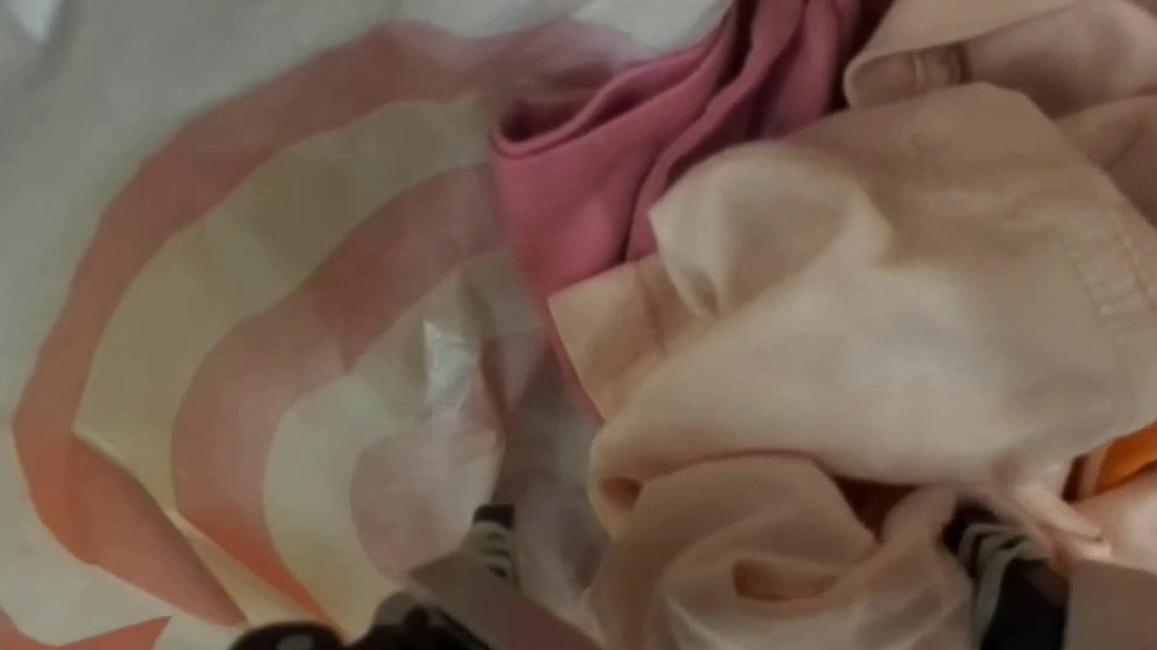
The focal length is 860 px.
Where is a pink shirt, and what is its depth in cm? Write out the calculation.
Position in the image: (622, 172)
Edges: (503, 217), (868, 37)
Size in pixels = √((868 − 503)² + (217 − 37)²) = 407 px
Actual size ≈ 7.2 cm
Distance = focal length × actual size ÷ size in pixels = 860 × 7.2 ÷ 407 = 15.2 cm
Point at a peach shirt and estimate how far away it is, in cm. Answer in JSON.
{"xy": [871, 312], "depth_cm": 12.9}
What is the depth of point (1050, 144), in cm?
13.1
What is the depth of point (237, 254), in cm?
16.7
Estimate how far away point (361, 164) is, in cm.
16.2
